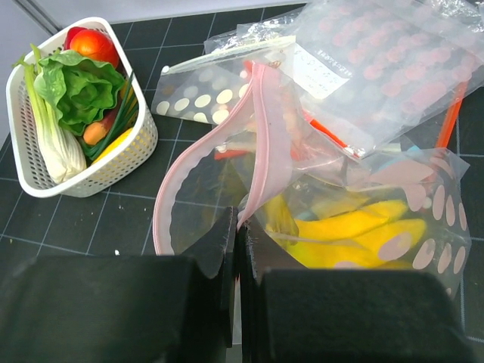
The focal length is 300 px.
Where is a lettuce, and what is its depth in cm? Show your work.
Position in the image: (81, 86)
Edges: (51, 104), (106, 62)
Size in pixels = √((106 − 51)² + (104 − 62)²) = 69 px
Actual size ≈ 9.9 cm
Distance = focal length × actual size / size in pixels = 300 × 9.9 / 69 = 43.0 cm
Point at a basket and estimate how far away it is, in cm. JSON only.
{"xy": [131, 153], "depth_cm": 45.6}
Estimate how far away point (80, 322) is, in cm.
3.0
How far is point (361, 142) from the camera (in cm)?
40.5
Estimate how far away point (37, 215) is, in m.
0.539
